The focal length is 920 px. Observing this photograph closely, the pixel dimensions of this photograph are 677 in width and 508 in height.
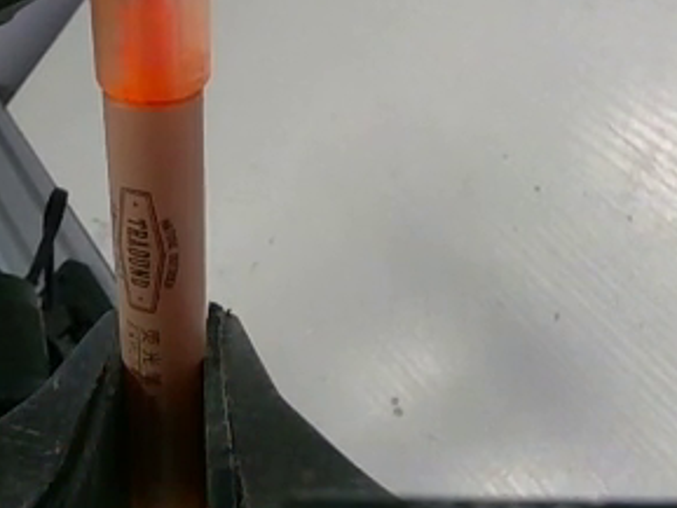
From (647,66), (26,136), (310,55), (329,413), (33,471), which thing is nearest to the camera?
(33,471)

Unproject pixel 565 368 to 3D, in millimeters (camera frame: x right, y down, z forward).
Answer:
(94, 48, 405)

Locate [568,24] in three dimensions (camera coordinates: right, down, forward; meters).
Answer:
(0.106, -0.107, 0.444)

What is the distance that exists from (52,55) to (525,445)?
437 millimetres

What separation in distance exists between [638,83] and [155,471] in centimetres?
35.1

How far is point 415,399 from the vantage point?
0.436m

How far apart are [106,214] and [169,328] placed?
0.481m

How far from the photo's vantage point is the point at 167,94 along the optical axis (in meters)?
0.095

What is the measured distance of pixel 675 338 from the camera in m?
0.386

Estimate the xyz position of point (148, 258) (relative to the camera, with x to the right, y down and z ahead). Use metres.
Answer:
(-0.022, 0.001, 0.106)

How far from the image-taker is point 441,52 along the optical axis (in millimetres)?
476

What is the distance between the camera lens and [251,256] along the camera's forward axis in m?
0.505

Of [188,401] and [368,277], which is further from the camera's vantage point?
[368,277]

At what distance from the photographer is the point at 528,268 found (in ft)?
1.393

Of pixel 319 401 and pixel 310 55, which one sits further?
pixel 310 55

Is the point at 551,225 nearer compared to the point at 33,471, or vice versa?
the point at 33,471

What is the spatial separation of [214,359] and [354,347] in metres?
0.342

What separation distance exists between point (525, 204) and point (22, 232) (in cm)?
34.7

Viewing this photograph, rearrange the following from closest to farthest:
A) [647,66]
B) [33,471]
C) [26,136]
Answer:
[33,471] < [647,66] < [26,136]

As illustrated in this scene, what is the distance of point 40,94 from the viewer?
0.642 metres

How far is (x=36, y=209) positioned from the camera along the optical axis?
60.6 cm

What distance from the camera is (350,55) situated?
0.506 metres

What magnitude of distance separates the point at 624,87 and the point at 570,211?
60 mm
